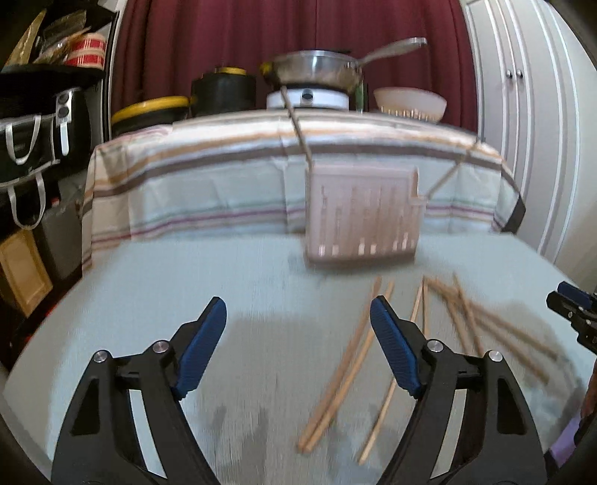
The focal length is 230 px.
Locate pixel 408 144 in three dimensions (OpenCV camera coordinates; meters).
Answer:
(0.248, -0.217, 0.446)

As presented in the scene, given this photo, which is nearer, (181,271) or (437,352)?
(437,352)

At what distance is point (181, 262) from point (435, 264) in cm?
42.1

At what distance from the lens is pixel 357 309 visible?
25.3 centimetres

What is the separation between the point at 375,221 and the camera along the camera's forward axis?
302 mm

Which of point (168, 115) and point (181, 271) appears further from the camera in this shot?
point (168, 115)

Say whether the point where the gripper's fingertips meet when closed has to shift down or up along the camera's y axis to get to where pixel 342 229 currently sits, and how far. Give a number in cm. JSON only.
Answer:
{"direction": "up", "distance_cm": 5.0}

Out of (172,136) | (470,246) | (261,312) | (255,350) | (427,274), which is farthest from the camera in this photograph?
(172,136)

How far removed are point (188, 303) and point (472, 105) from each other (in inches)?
49.08

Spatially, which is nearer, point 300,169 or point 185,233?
point 300,169

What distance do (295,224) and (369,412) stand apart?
1.399 ft

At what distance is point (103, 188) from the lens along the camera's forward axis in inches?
18.89

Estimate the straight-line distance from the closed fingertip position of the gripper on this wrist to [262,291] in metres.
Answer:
0.162

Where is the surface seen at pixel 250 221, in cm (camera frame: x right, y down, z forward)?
(-11.0, -4.4, 52.2)

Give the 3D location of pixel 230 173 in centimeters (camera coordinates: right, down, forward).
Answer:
(-15.0, -14.8, 47.3)

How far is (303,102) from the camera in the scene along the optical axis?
0.512 metres

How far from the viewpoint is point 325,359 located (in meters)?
0.192

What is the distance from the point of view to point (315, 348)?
204 mm

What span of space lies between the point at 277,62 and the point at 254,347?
0.651 metres

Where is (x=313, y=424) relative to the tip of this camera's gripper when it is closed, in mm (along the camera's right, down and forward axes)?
(12, 105, 3)

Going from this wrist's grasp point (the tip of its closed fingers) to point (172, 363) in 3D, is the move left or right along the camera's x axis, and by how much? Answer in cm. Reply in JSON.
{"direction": "left", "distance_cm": 4.4}

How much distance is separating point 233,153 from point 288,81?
0.907 feet

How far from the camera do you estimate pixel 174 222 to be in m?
0.516

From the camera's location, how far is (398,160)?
0.463m

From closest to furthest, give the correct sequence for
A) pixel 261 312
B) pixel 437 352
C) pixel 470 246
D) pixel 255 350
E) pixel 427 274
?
pixel 437 352, pixel 255 350, pixel 261 312, pixel 427 274, pixel 470 246

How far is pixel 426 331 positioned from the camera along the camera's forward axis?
0.681 feet

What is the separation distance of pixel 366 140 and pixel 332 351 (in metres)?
0.422
